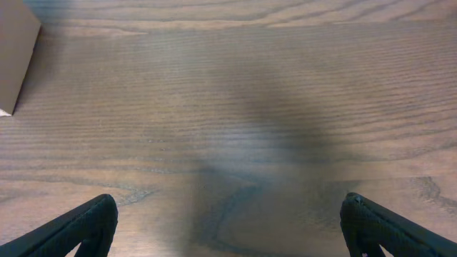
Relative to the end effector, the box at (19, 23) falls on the left.
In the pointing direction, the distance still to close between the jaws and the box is nineteen centimetres.
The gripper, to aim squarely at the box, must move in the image up.
